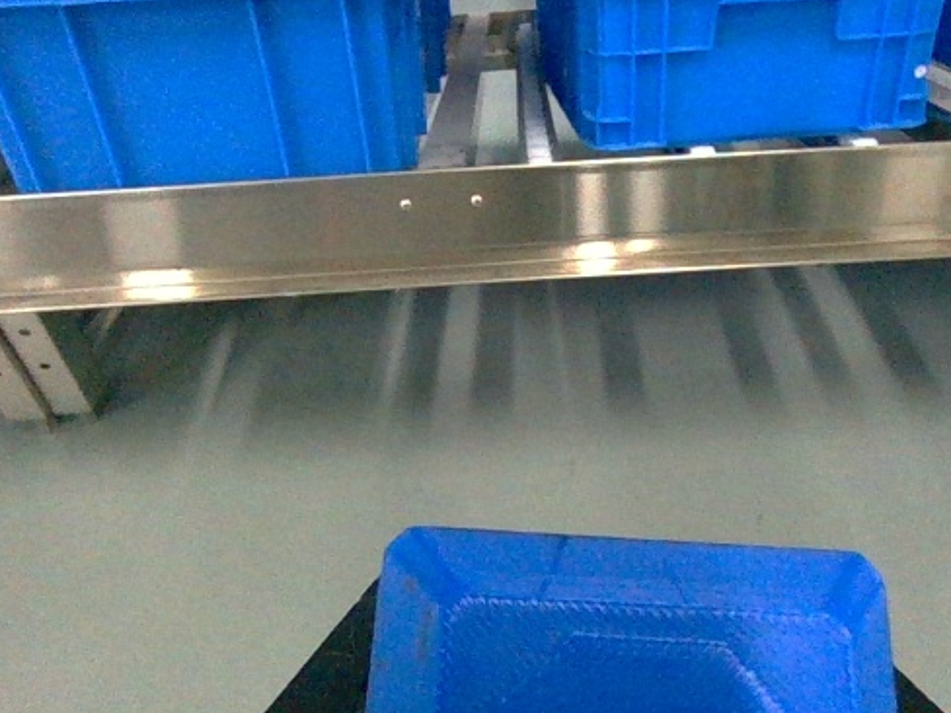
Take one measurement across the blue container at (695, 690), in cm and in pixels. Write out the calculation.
Actual size ≈ 4.4 cm
Edges: (369, 690), (893, 690)
Size in the image = 893 - 369 = 524 px
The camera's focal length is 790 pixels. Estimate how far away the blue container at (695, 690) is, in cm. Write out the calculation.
Distance from the camera = focal length * actual size / size in the image = 790 * 4.4 / 524 = 6.6 cm
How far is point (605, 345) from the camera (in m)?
1.054
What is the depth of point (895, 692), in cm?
6.7
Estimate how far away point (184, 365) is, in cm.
106.9
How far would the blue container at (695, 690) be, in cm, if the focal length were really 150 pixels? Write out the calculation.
Distance from the camera = focal length * actual size / size in the image = 150 * 4.4 / 524 = 1.3 cm
